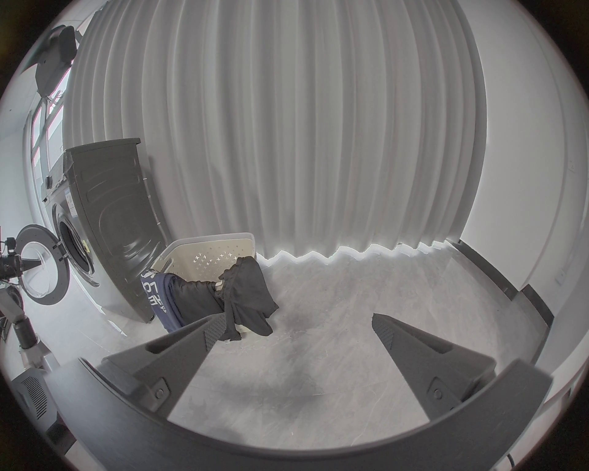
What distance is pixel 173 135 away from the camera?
2.032 feet

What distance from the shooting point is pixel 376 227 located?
1.005 m

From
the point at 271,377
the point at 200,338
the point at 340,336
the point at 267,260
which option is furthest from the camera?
the point at 267,260

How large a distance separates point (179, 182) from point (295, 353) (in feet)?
3.612

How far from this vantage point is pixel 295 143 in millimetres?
707

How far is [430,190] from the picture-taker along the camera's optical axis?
0.823 m

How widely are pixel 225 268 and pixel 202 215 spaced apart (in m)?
0.411

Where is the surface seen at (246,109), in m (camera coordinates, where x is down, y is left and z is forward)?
(-0.614, 0.238, 0.638)

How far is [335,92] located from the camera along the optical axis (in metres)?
0.582

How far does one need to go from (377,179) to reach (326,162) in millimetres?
299

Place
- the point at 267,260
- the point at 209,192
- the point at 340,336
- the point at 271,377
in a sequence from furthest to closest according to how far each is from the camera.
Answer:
the point at 267,260
the point at 209,192
the point at 340,336
the point at 271,377

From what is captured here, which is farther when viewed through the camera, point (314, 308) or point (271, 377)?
point (314, 308)

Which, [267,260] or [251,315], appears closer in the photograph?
[251,315]

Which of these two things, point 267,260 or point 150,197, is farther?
point 267,260

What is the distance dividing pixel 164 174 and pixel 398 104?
139.2 cm

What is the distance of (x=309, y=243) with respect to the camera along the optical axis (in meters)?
1.020

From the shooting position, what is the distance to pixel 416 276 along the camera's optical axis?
33.30 inches

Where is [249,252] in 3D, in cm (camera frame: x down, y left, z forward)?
(7.6, 19.9, 67.5)

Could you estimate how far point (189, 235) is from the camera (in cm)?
98.2

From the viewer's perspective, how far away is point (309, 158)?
759 mm

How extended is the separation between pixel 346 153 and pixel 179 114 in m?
0.888

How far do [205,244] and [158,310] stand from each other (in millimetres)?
322

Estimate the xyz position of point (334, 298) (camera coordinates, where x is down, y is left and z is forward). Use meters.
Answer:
(0.322, -0.200, 0.762)
